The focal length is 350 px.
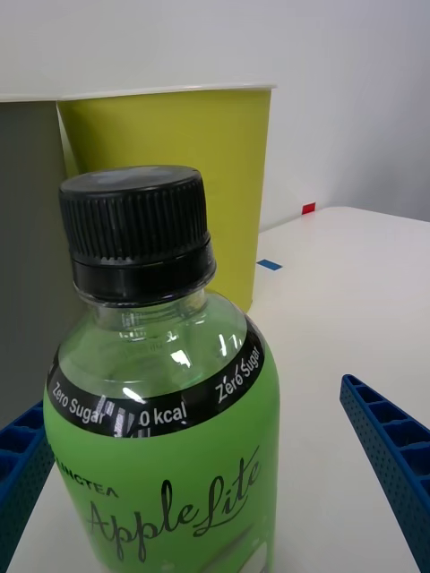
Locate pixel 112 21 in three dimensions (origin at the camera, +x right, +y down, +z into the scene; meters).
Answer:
(-0.109, -0.287, 0.375)

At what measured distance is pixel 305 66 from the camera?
0.574 meters

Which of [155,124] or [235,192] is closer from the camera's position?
[155,124]

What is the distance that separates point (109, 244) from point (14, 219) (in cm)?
17.3

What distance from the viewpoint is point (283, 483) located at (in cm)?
22.8

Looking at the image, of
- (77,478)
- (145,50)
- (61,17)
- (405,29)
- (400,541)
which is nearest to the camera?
(77,478)

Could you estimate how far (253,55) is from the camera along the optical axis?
0.504 m

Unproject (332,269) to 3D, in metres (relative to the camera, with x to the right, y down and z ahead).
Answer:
(0.169, -0.027, 0.498)

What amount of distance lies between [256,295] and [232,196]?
17.0 centimetres

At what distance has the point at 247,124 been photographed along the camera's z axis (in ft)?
0.939

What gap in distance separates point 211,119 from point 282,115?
37.5 cm

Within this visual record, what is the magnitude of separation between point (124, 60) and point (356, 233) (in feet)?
1.460

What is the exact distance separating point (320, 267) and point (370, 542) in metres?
0.364

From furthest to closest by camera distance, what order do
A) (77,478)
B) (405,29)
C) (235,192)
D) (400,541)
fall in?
1. (405,29)
2. (235,192)
3. (400,541)
4. (77,478)

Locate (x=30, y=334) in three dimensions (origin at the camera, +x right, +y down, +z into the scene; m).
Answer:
(-0.127, 0.032, 0.244)

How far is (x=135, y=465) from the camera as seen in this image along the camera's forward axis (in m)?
0.072

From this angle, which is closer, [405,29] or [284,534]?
[284,534]

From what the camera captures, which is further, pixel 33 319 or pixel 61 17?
pixel 61 17

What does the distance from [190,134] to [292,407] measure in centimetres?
22.8

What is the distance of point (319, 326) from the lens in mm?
381

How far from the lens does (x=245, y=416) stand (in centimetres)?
8.1

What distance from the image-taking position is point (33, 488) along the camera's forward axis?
0.100 metres

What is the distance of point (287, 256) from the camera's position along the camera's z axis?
547mm
